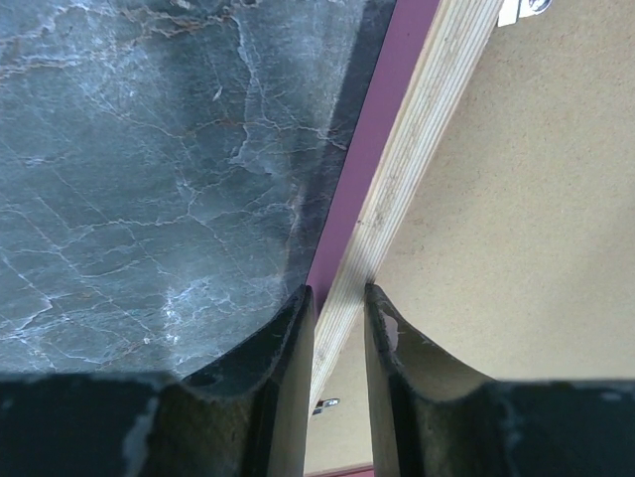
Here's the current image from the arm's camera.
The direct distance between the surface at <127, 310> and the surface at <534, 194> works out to 15.4 centimetres.
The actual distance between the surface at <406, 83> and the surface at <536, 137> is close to 6.0 centimetres.
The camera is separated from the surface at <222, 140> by 11.9 centimetres.
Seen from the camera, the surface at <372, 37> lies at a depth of 10.8 centimetres.
